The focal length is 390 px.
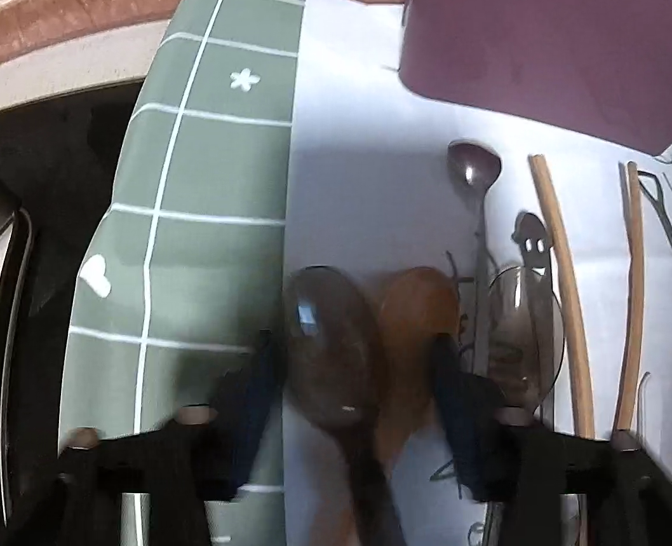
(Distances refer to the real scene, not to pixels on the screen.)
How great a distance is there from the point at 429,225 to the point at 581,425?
10.0 centimetres

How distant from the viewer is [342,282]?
11.9 centimetres

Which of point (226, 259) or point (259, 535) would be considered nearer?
point (259, 535)

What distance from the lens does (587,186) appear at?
0.529 feet

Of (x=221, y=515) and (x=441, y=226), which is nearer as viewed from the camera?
(x=221, y=515)

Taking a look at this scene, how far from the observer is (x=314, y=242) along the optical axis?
143 millimetres

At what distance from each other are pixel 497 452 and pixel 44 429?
152 millimetres

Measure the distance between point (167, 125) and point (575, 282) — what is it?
182mm

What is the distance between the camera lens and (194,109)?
0.496 feet

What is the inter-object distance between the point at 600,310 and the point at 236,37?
215 mm

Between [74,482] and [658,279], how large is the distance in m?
0.226

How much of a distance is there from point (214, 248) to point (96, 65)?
0.171 metres

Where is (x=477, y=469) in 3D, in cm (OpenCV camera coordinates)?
(2.7, 3.9, 6.5)

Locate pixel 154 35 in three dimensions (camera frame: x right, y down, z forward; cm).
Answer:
(-12.0, -14.9, 19.9)

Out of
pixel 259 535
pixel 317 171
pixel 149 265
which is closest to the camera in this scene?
pixel 259 535

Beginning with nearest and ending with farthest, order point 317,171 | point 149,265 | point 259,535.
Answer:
point 259,535, point 149,265, point 317,171

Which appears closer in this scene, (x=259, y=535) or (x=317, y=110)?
(x=259, y=535)

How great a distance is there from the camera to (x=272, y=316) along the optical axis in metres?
0.132

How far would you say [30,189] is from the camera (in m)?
0.149

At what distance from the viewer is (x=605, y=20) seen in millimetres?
106

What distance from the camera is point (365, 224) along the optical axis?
147mm

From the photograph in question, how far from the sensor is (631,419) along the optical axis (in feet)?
0.389

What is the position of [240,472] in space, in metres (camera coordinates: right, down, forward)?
(-0.019, 0.040, 0.069)
